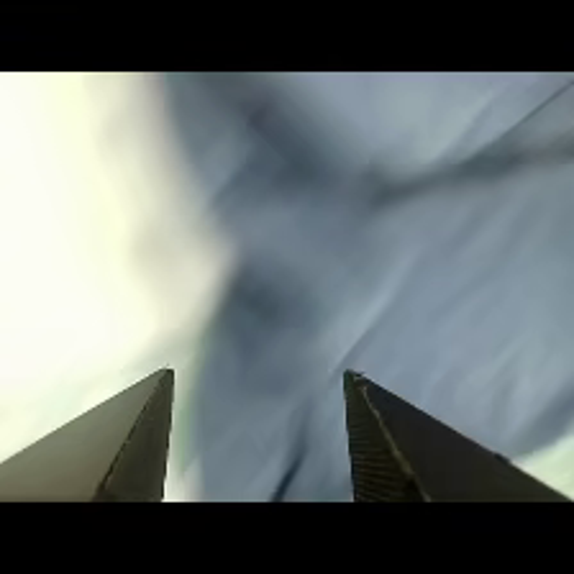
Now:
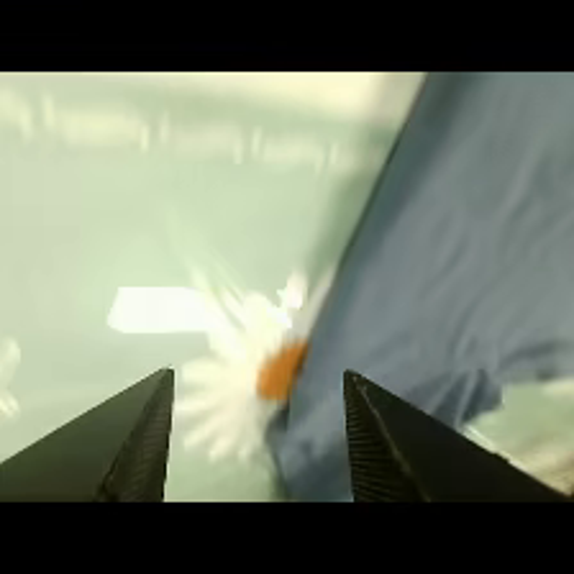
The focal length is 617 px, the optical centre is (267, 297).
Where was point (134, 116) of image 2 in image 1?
out of view
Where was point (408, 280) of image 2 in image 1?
[265, 428]
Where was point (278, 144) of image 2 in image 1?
[39, 404]
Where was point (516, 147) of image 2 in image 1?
[303, 279]
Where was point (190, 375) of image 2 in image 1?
out of view
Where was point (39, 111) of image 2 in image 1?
out of view
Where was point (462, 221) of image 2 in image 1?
[289, 359]
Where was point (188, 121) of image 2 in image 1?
out of view
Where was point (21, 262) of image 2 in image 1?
out of view
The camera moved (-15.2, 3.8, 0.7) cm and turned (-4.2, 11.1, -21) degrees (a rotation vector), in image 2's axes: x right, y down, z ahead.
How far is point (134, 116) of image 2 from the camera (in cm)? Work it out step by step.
Match in image 1: out of view, so can't triangulate
Estimated depth ≈ 19.1 cm
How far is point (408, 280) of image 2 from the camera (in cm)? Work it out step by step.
Match in image 1: (265, 428)
Lens distortion: small
With the camera's turn undone = (265, 428) rotated by (4.2, -11.1, 21) degrees = (108, 354)
Disparity in x = 108 − 408 = -300 px
Pixels from centre = 108 − 267 = -159 px
Depth = (focal length × move right − pixels from centre × move ahead) / disparity = (617 × (-15.2) − (-159) × 0.7) / (-300) = (-9378.4 − (-111.3)) / (-300) = -9267.1 / (-300) = 30.9 cm
